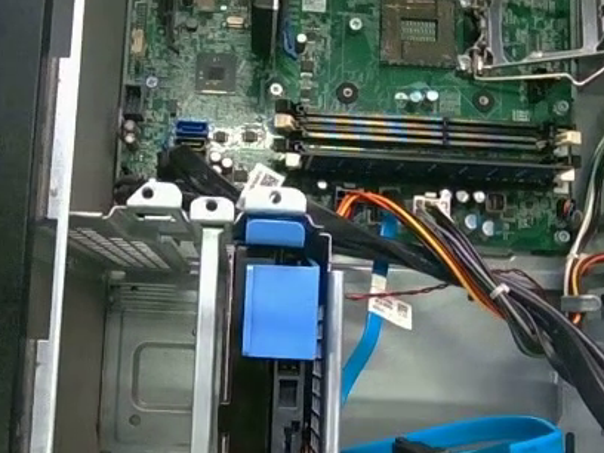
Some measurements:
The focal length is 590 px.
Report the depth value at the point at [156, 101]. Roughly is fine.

32 cm

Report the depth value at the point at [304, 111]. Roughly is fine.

31 cm

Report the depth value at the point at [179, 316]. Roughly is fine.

31 cm

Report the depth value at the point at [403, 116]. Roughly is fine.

32 cm

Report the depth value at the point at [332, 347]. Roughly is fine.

17 cm

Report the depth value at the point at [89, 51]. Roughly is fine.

24 cm

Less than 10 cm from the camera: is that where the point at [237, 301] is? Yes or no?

no

